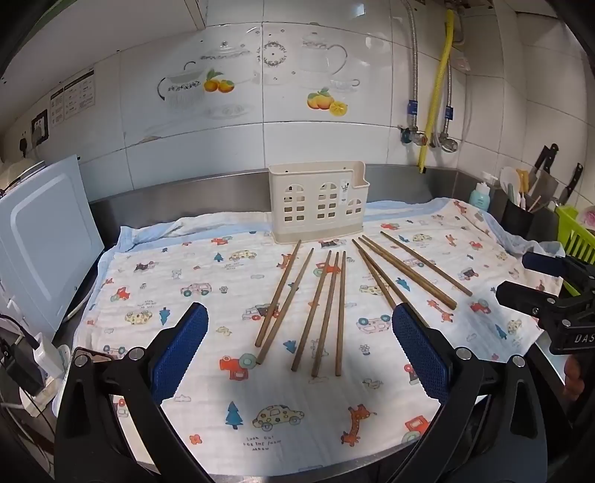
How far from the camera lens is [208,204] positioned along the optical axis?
48.9cm

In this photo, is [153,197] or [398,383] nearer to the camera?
[398,383]

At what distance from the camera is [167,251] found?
42.0 centimetres

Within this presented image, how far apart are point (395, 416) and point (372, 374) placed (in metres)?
0.061

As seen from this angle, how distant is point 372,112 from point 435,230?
1.100 ft

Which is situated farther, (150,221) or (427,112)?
(427,112)

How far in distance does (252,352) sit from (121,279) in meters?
0.305

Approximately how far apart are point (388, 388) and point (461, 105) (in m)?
0.822

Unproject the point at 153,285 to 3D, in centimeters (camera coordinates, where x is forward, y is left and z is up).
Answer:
(33.3, 25.2, -7.9)

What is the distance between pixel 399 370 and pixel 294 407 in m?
0.128

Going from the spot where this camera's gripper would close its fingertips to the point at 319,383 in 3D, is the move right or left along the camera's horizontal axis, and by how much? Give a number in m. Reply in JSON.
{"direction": "right", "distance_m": 0.022}

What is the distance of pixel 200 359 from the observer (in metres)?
0.231

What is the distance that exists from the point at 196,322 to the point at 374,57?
634 millimetres

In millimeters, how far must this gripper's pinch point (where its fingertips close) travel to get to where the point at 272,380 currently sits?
150

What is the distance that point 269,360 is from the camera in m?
0.239

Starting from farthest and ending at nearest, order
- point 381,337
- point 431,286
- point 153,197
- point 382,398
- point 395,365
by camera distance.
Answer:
point 153,197 > point 431,286 > point 381,337 > point 395,365 > point 382,398

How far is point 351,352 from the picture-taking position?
0.813 feet

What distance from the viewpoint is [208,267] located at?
381mm

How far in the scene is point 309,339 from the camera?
0.267m

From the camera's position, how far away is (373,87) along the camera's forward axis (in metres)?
0.458

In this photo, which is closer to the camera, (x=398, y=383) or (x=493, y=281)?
(x=398, y=383)

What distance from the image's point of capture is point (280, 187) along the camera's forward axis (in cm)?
38.5

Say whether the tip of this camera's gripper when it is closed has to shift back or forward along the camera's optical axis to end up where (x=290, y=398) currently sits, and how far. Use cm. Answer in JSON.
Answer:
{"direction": "forward", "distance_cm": 6.9}

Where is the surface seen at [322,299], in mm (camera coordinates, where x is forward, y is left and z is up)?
(325, -33, -86)

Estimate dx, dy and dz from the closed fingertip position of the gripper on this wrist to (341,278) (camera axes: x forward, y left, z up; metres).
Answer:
(0.227, -0.066, -0.026)

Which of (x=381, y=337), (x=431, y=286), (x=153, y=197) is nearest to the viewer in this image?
(x=381, y=337)

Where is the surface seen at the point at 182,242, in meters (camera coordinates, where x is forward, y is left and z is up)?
(0.447, 0.251, -0.004)
